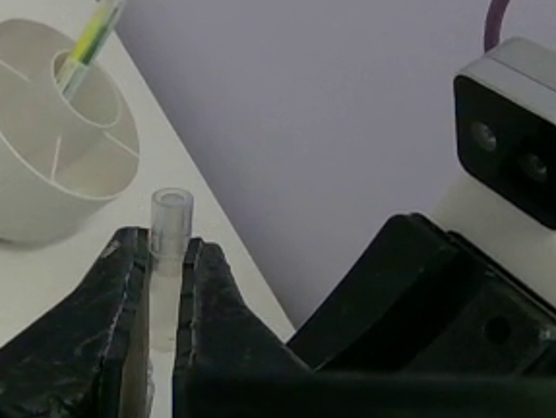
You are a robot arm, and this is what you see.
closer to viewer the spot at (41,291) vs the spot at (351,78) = spot at (41,291)
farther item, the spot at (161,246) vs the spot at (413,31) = spot at (413,31)
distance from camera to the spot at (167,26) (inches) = 33
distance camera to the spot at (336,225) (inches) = 33
